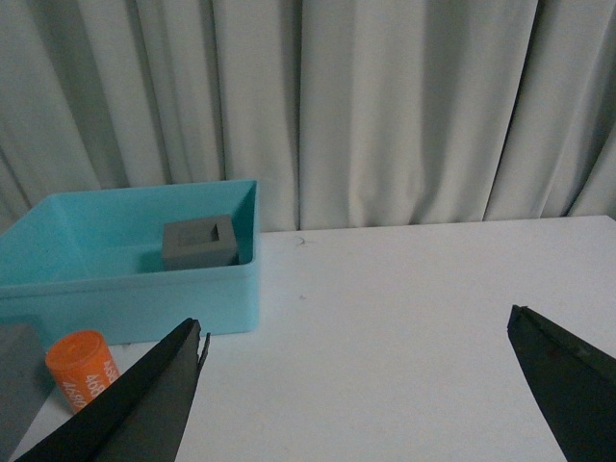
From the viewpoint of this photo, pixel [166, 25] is 46.2 centimeters away.
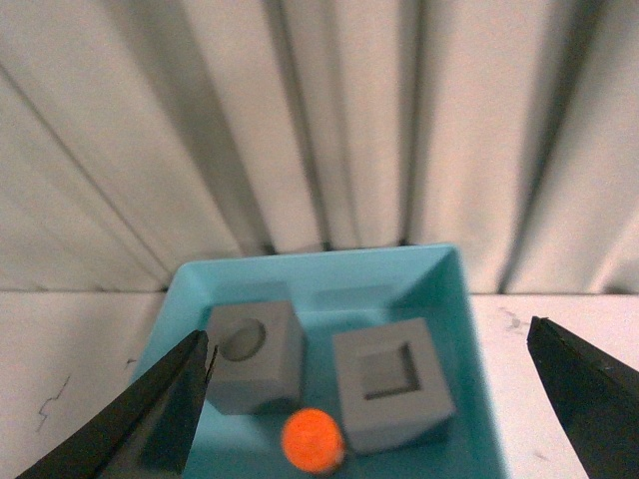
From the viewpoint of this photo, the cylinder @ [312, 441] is 31.5 centimeters away.
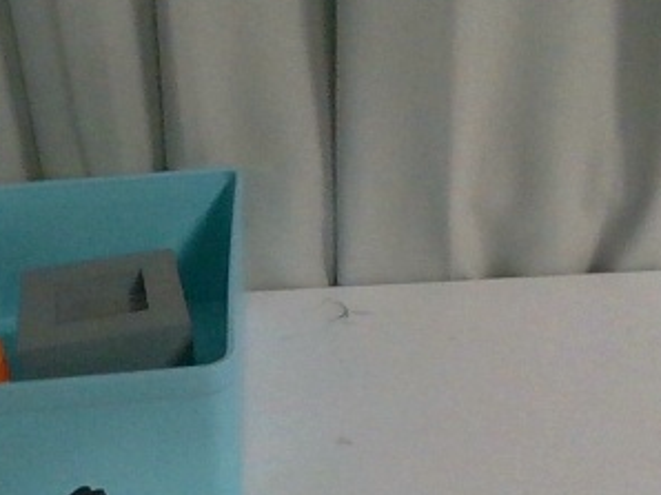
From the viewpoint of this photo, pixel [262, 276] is 64.9 centimeters away.
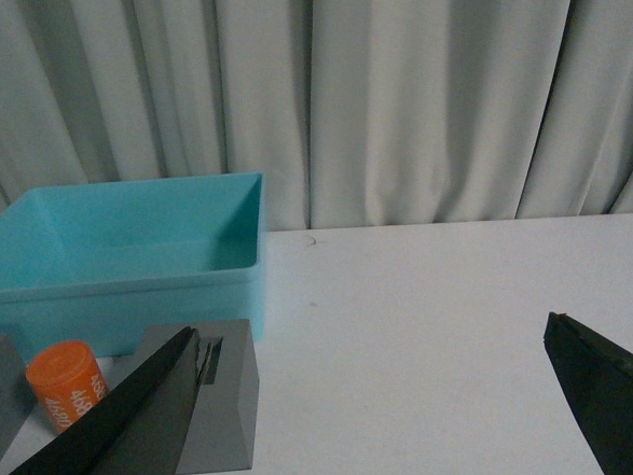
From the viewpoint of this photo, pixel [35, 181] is 58.3 centimeters away.
